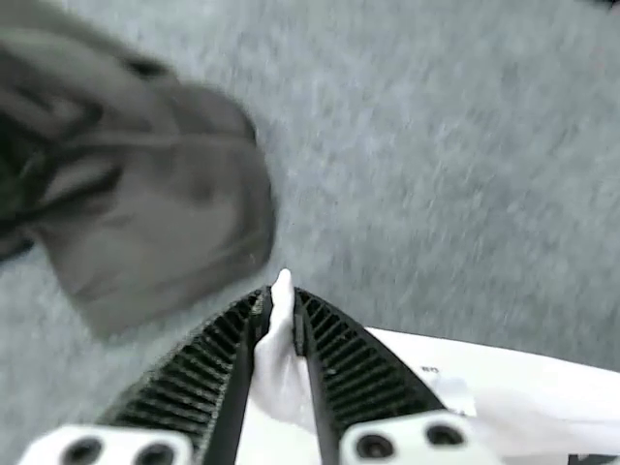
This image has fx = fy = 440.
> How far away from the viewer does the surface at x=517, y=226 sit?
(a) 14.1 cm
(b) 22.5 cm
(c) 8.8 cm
b
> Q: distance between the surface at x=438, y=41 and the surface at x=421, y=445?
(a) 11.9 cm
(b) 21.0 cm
b
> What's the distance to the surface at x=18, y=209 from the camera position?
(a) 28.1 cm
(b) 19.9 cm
b
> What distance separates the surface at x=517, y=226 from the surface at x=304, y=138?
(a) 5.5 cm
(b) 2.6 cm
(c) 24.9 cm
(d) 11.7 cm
d
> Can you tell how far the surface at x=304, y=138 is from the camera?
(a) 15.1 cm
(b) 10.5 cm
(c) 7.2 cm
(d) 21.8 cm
d
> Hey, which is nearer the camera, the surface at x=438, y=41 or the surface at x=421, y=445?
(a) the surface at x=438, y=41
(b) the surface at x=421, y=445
b
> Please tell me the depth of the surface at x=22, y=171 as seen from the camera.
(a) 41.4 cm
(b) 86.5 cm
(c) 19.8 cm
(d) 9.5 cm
c
